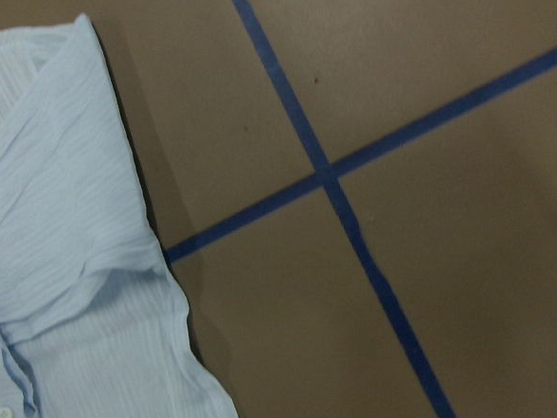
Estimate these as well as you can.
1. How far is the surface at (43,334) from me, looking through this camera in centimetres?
About 31.0 cm.
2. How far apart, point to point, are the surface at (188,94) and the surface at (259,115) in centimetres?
About 5.3 cm.
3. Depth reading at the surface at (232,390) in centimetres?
About 27.5 cm.
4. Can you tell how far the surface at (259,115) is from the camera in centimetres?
About 28.3 cm.
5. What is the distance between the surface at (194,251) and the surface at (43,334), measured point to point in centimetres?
About 12.8 cm.
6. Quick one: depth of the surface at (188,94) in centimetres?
About 29.7 cm.
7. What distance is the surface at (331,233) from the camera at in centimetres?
About 26.6 cm.
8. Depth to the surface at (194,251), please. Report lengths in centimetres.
About 28.8 cm.
